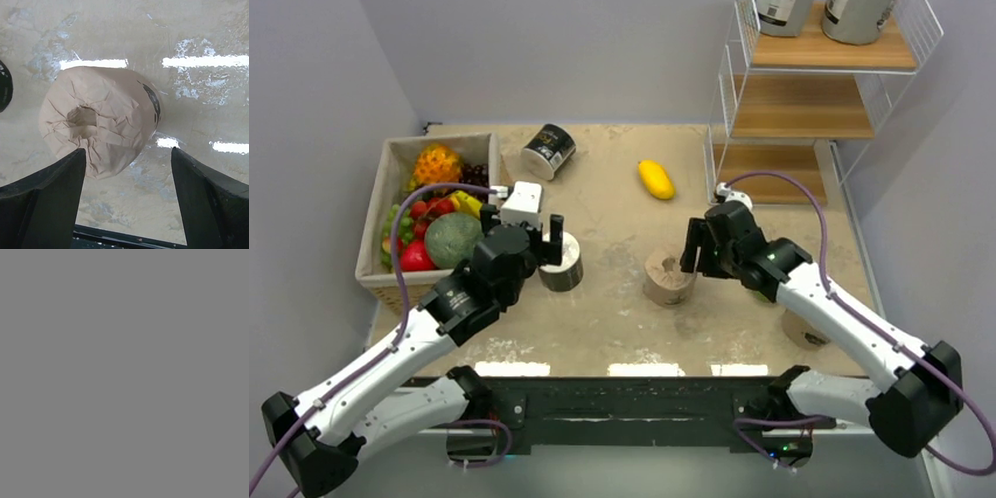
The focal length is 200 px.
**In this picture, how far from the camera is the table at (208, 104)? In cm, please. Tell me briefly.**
Somewhere near 25.8 centimetres.

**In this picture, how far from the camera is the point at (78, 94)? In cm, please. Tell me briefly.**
Somewhere near 17.9 centimetres.

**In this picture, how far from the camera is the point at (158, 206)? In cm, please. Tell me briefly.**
Somewhere near 30.2 centimetres.

